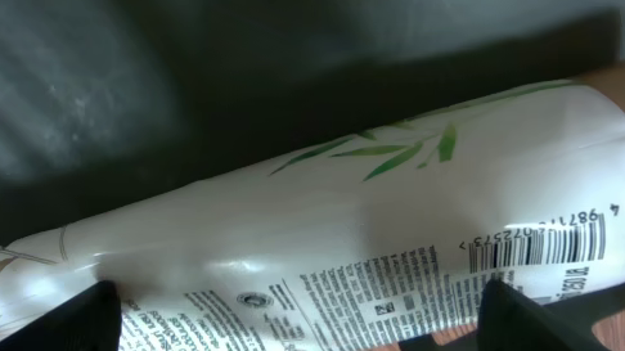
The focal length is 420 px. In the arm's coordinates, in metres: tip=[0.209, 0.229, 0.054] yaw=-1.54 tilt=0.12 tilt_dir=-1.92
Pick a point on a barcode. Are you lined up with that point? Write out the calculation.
Barcode: pixel (540, 246)
Where the gripper would land: (288, 304)
Error right in the image ≈ 0.054 m
Error up in the image ≈ 0.017 m
Image right, in the arm's axes = (cos(yaw), sin(yaw)) = (cos(-1.54), sin(-1.54)) = (0.031, -1.000)
Image up, in the arm's axes = (-sin(yaw), cos(yaw)) = (1.000, 0.031)
Move = error right * image right + error up * image up = 0.054 * (0.031, -1.000) + 0.017 * (1.000, 0.031) = (0.019, -0.053) m
New position = tip + move = (0.209, 0.229) + (0.019, -0.053) = (0.228, 0.176) m
Distance to move = sqrt(0.019^2 + (-0.053)^2) = 0.056 m
Lined up (within 0.02 m)? 0.056 >= 0.02, so no
